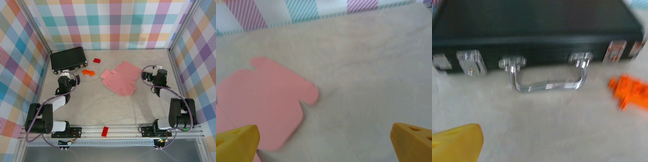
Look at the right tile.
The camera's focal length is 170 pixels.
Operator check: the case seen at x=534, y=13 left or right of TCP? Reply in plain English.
Left.
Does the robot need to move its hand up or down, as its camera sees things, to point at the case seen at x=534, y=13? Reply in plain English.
Up, in the image.
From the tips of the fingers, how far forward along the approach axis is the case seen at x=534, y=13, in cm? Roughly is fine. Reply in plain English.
18 cm more.
